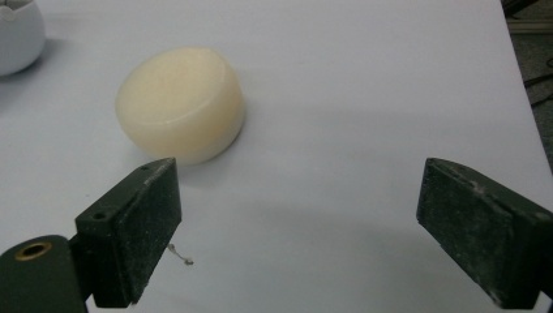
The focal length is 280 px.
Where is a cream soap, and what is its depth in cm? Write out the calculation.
Position in the image: (180, 103)
Opposite edges: (128, 135), (237, 80)
Size in pixels = √((237 - 128)² + (135 - 80)²) = 122 px
True size ≈ 6.1 cm
Distance from the camera = focal length × true size / size in pixels = 280 × 6.1 / 122 = 14.0 cm
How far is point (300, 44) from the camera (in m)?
0.193
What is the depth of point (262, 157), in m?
0.150
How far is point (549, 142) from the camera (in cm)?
84.2
